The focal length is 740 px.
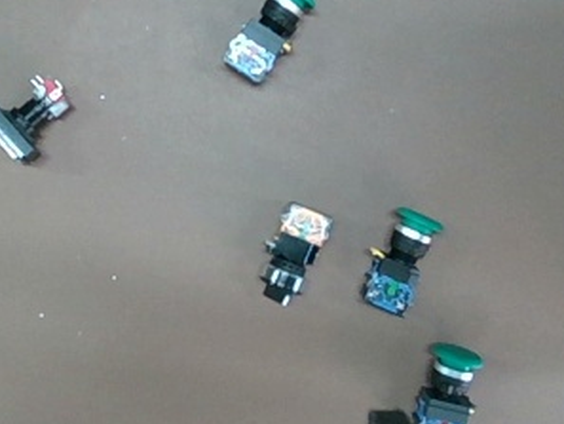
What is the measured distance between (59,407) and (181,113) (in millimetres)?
260

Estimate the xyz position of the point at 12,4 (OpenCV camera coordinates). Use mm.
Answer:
(-218, -168, 568)

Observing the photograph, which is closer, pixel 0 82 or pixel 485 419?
pixel 0 82

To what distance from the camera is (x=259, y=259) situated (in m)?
0.594

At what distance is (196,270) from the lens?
0.592m

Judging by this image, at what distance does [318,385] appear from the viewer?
603 mm

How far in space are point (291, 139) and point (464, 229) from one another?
0.504 feet

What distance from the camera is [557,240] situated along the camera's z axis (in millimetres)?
606

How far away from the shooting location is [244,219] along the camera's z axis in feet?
1.938

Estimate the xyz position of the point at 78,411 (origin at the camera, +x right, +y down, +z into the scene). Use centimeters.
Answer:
(-16.7, 16.3, 59.5)

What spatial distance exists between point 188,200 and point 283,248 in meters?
0.085

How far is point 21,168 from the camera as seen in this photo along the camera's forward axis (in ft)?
1.896

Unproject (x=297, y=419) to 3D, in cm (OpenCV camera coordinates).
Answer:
(1.1, 16.6, 60.5)

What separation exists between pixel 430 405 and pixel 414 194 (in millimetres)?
162

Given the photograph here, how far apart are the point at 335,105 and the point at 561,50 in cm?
18.2

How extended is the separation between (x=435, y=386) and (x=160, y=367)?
0.716 feet

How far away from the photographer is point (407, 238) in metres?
0.577

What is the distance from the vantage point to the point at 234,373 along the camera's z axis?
59.9 centimetres

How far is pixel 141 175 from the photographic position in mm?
584
